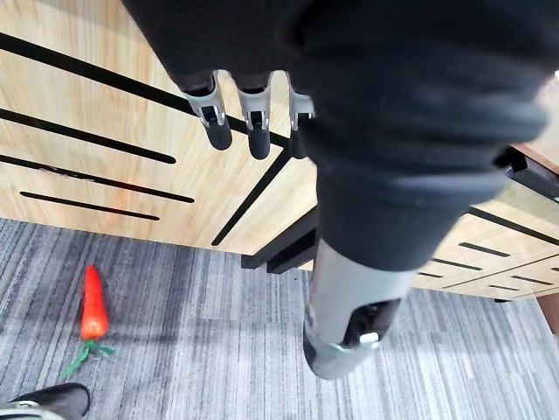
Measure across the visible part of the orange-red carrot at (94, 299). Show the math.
Physical size ≈ 14.7 cm
Edges: (94, 269), (94, 339)
Apparent size = 339 - 269 = 70 px
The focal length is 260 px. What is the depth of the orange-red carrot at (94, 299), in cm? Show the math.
Distance from the camera = focal length × physical size / apparent size = 260 × 14.7 / 70 = 54.6 cm
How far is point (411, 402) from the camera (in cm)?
85.6
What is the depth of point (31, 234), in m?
0.557
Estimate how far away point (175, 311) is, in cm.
63.1
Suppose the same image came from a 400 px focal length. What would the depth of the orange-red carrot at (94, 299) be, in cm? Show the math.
Distance from the camera = focal length × physical size / apparent size = 400 × 14.7 / 70 = 84.0 cm
